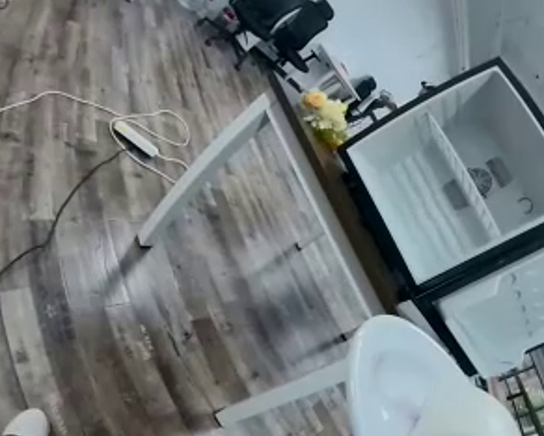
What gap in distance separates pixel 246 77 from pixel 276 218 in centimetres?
187.0

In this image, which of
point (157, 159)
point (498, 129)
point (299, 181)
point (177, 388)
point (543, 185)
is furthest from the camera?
point (299, 181)

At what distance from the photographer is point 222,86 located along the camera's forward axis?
8.414ft

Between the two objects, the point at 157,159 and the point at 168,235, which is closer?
the point at 168,235

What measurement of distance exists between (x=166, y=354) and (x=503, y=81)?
1.249 m

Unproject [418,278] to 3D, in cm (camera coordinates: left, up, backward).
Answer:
(-31.9, -12.4, -56.3)

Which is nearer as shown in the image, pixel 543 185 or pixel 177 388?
pixel 543 185

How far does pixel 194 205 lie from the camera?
1517 millimetres

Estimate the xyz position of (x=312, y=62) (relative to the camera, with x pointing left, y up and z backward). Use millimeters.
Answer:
(-405, 2154, -3984)

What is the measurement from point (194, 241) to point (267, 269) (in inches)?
17.83

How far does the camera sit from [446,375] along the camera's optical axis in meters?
0.113

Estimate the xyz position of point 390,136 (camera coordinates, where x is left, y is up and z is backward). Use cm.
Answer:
(-28.3, 22.2, -70.4)

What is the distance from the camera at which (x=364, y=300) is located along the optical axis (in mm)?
562

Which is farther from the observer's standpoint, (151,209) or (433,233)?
(151,209)

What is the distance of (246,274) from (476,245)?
1103mm

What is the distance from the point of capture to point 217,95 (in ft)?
7.807

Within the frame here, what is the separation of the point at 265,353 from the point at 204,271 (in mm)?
454

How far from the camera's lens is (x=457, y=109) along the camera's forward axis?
653mm

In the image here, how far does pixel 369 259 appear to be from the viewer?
561mm

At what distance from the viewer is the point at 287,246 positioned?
1941 millimetres

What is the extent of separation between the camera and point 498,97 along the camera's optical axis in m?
0.564

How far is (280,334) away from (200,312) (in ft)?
1.465

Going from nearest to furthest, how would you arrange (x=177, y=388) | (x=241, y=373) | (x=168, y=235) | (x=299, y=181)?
(x=177, y=388), (x=241, y=373), (x=168, y=235), (x=299, y=181)
